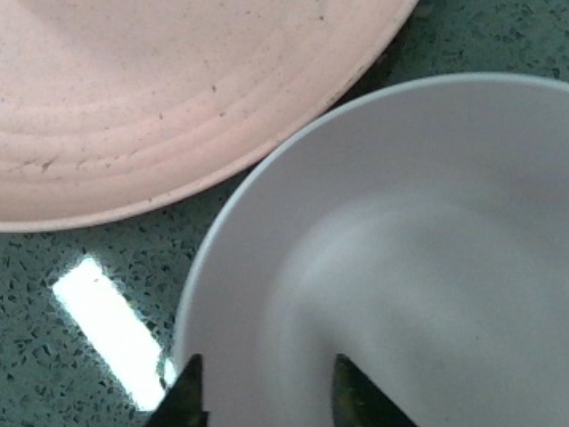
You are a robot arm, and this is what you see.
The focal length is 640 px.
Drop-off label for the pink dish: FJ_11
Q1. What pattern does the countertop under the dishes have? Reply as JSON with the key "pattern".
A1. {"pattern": "speckled"}

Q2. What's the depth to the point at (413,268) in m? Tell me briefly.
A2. Close to 0.168 m.

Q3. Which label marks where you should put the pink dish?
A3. The pink dish should go to the spot labelled FJ_11.

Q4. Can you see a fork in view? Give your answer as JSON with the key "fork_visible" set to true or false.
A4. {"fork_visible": false}

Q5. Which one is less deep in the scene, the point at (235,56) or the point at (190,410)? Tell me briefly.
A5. The point at (190,410), it seems.

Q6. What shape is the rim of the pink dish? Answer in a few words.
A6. Curved, as if round

